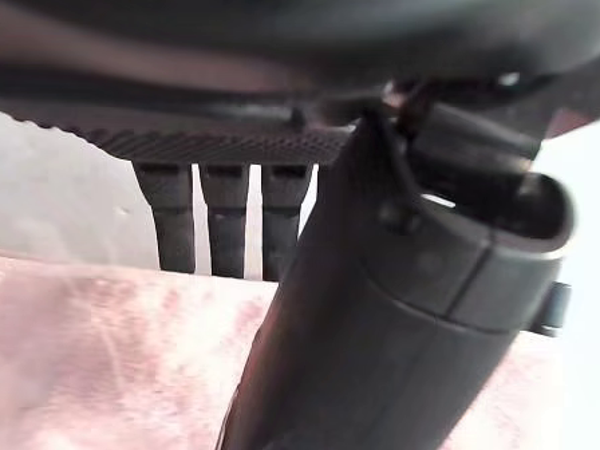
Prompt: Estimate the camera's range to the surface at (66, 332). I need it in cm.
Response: 17.1

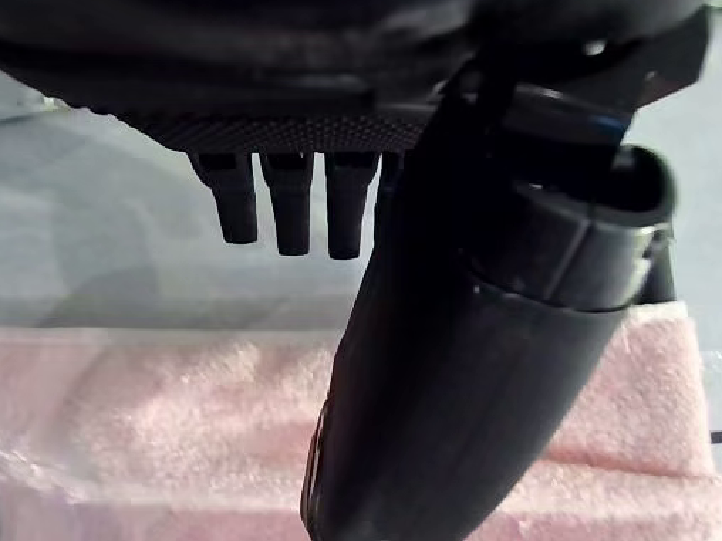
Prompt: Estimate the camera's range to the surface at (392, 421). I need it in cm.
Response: 5.6

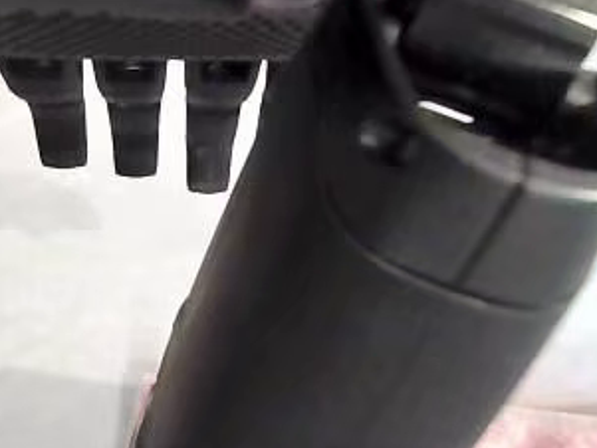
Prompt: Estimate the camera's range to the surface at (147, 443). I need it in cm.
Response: 7.9

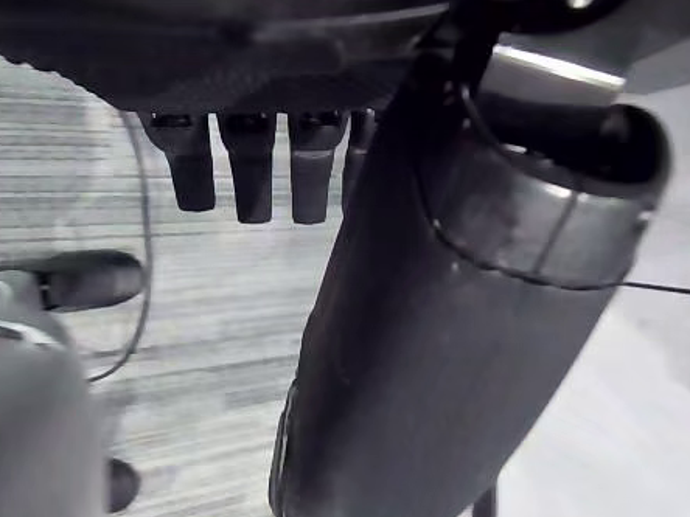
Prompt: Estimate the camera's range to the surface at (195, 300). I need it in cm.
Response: 60.3

